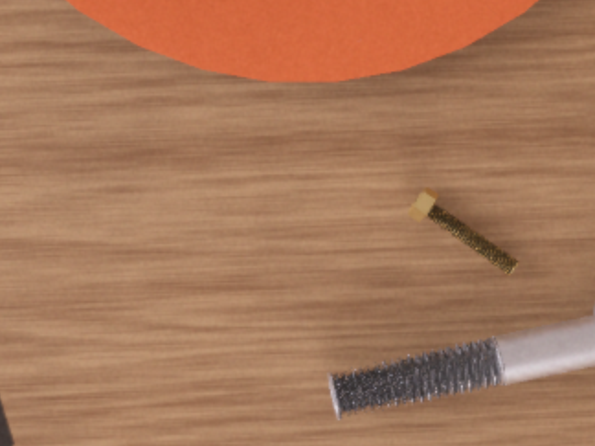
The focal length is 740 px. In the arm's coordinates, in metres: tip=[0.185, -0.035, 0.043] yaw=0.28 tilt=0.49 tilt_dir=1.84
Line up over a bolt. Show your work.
Bolt: pixel (461, 230)
Going straight down, the gripper lands at: (334, 343)
Error right in the image ≈ 0.041 m
Error up in the image ≈ 0.036 m
Image right, in the arm's axes = (cos(yaw), sin(yaw)) = (cos(0.28), sin(0.28)) = (0.961, 0.276)
Image up, in the arm's axes = (-sin(yaw), cos(yaw)) = (-0.276, 0.961)
Move = error right × image right + error up × image up = 0.041 × (0.961, 0.276) + 0.036 × (-0.276, 0.961) = (0.029, 0.046) m
New position = tip + move = (0.185, -0.035) + (0.029, 0.046) = (0.214, 0.011) m
Distance to move = √(0.029² + 0.046²) = 0.054 m
Lined up to begin with (within 0.02 m)? 0.054 ≥ 0.02, so no
